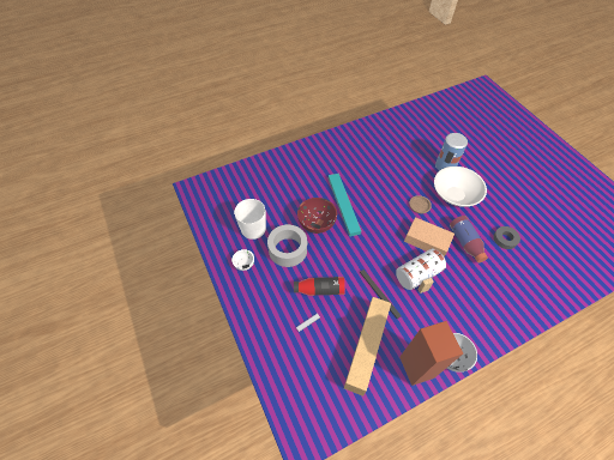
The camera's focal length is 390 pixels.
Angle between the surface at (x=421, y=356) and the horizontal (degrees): 90
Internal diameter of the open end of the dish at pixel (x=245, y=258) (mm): 54
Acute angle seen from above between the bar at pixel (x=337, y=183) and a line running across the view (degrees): 76
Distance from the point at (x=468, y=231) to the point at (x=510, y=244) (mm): 132
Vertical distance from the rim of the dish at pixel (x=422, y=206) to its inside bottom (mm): 8
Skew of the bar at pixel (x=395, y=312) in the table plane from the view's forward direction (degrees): 33
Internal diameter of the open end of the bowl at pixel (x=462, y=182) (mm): 149
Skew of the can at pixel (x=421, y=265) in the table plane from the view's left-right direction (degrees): 31
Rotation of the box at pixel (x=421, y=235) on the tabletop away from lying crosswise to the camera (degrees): 28
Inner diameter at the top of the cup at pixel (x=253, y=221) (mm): 83
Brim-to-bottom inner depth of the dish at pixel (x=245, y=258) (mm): 22
